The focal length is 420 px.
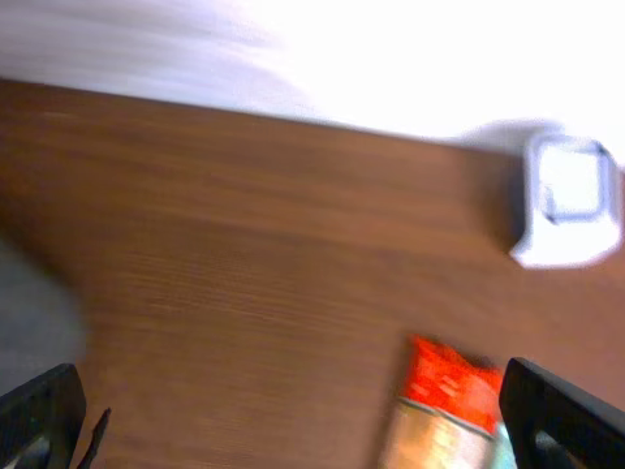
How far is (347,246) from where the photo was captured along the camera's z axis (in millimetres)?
486

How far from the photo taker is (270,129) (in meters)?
0.530

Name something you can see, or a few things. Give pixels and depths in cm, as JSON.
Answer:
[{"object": "orange packet", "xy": [447, 416], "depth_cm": 39.8}, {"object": "white scanner", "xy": [568, 196], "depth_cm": 44.3}]

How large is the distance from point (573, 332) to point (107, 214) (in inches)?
21.27

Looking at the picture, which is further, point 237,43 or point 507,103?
point 507,103

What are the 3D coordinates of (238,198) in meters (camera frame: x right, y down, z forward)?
(-0.087, -0.042, 0.497)

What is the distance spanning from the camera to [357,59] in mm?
433

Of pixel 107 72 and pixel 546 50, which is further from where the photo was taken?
pixel 107 72

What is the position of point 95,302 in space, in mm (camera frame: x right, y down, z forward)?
(-234, 74, 444)

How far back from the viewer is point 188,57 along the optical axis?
460mm

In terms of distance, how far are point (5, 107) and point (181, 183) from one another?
25.2 cm

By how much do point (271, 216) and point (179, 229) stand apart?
0.107m

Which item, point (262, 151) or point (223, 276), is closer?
point (223, 276)

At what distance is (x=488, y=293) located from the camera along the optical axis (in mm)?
480

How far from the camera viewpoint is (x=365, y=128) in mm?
540

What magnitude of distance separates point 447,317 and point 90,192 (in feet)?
1.419

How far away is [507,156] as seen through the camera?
54.1 cm

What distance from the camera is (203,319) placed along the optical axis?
17.63 inches
